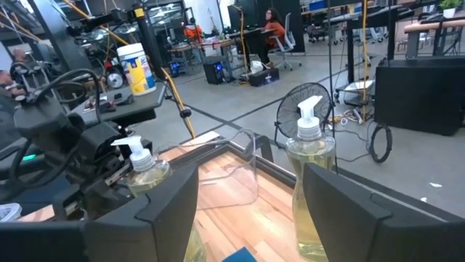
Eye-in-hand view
[request] Based on this wrist cam shot, is the soap bottle near x=152, y=169 left of where the TCP is now?
[reply] Yes.
[request] How much does the wrist need to advance for the fingertips to be even with the soap bottle near x=152, y=169? (Unit: centimeters)
[reply] 19.1
